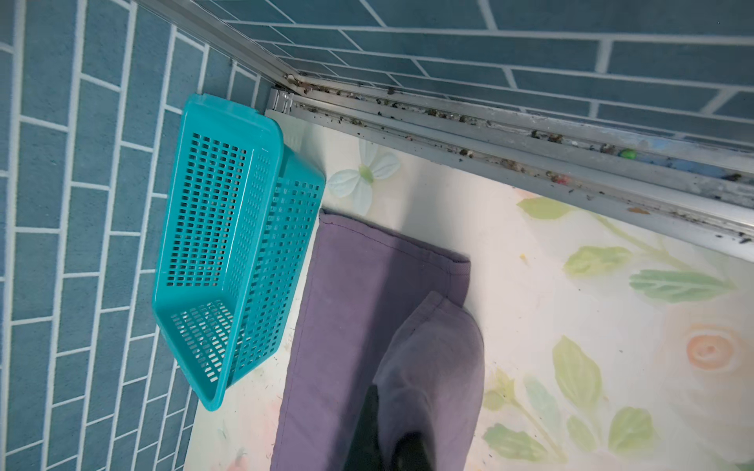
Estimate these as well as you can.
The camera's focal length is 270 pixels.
From this vantage point, how far off is the basket at (228, 245)?
506 millimetres
What's the overall length of the basket at (228, 245)?
352 millimetres
Distance between the basket at (228, 245) and the trousers at (366, 294) please
325 millimetres
From this vantage point, how far off is the trousers at (366, 294)?
340 millimetres
